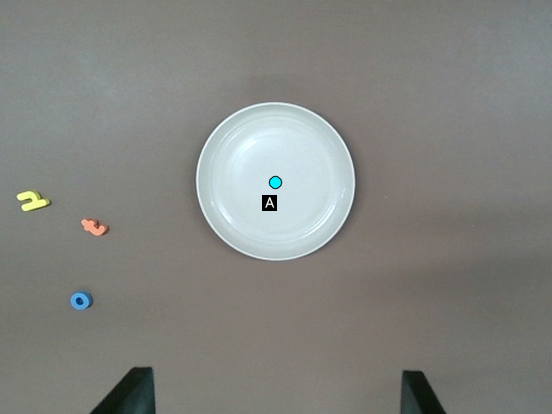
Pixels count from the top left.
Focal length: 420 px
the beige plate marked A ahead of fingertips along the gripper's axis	39 centimetres
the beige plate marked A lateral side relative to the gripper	Left
